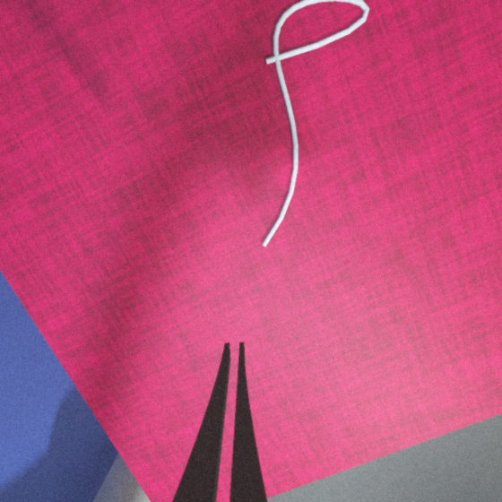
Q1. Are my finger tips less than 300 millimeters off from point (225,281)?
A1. yes

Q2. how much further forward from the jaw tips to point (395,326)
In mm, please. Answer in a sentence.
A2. The axial distance from the jaws to point (395,326) is 152 millimeters.

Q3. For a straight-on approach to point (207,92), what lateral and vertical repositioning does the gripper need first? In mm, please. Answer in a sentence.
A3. The end effector points straight at point (207,92) after shifting 31 millimeters to the left and 158 millimeters up.

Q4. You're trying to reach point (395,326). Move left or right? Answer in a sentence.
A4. To center on point (395,326), the arm must translate right.

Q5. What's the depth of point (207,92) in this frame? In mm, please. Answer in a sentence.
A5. The camera sees point (207,92) at a depth of 272 millimeters.

